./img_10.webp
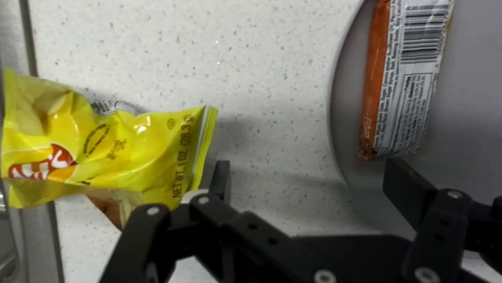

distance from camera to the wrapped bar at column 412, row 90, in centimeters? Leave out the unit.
17.7
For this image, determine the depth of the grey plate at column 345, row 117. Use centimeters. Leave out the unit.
21.1
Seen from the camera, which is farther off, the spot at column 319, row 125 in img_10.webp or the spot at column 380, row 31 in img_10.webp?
spot at column 319, row 125 in img_10.webp
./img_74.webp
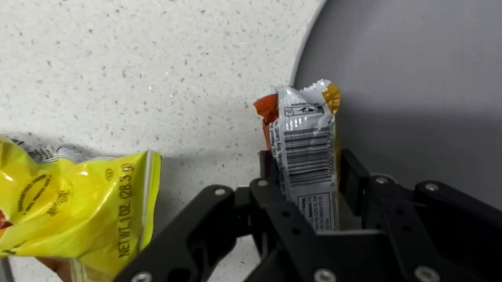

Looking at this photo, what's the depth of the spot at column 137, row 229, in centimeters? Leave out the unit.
15.6
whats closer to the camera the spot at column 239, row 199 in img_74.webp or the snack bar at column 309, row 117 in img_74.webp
spot at column 239, row 199 in img_74.webp
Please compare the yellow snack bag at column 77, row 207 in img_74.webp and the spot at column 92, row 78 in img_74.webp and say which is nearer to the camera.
yellow snack bag at column 77, row 207 in img_74.webp
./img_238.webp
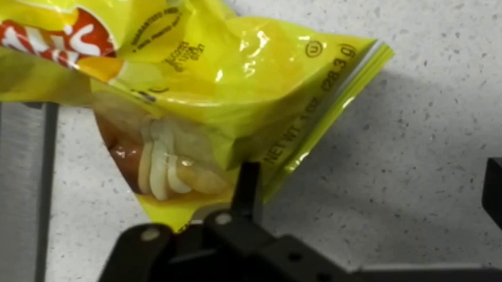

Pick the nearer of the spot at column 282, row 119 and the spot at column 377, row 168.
spot at column 282, row 119
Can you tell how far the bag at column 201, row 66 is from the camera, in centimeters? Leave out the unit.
15.8
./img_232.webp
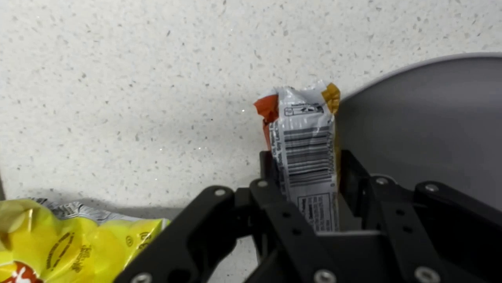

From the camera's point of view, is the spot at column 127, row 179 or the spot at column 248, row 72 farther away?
spot at column 127, row 179
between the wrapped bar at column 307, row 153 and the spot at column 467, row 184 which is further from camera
spot at column 467, row 184
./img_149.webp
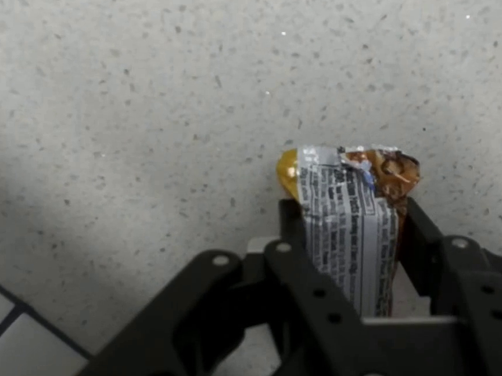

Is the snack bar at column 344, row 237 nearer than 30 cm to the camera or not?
yes
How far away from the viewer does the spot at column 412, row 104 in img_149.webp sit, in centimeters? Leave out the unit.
15.6
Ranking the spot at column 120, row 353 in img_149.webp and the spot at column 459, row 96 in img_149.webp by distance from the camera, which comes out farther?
spot at column 459, row 96 in img_149.webp
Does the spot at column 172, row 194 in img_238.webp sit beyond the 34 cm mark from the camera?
no
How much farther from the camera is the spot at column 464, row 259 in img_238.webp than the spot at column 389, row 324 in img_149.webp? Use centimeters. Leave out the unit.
13.7
